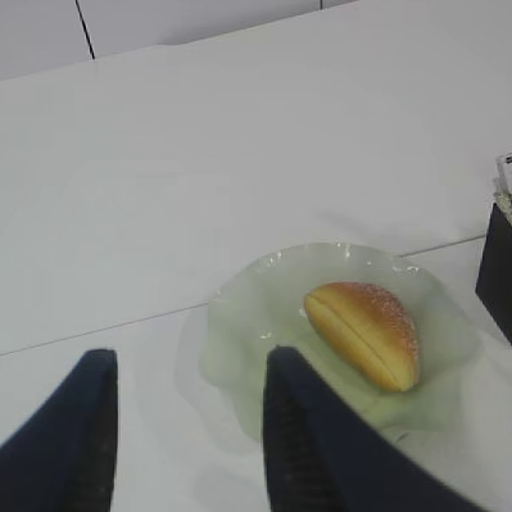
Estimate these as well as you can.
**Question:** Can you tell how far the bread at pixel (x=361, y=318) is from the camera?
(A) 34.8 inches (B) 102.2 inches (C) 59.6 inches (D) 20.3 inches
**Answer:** D

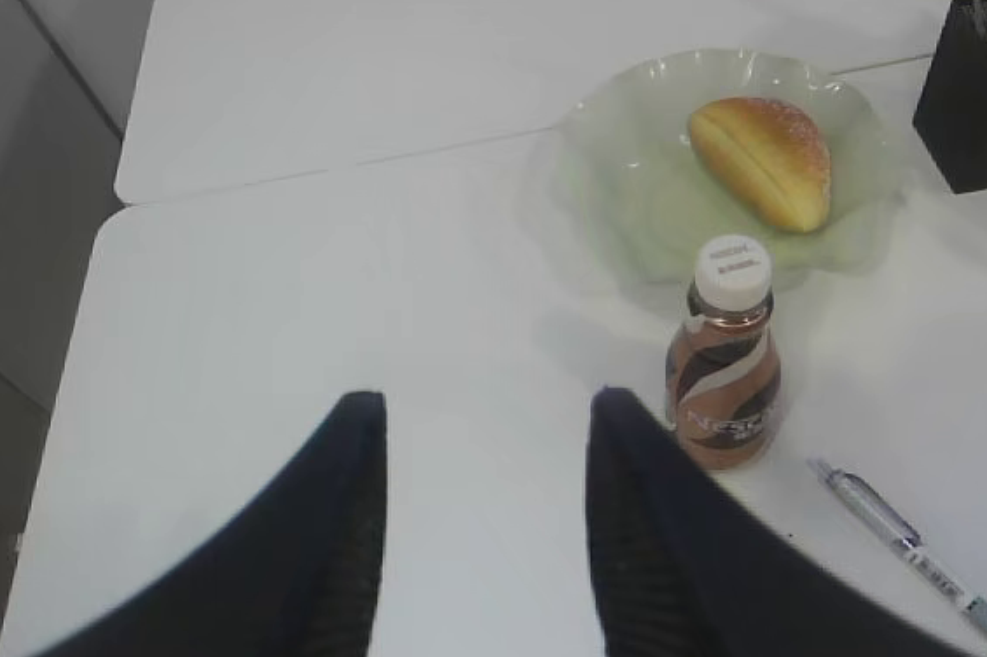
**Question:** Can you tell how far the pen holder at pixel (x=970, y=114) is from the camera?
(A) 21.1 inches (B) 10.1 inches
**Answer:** A

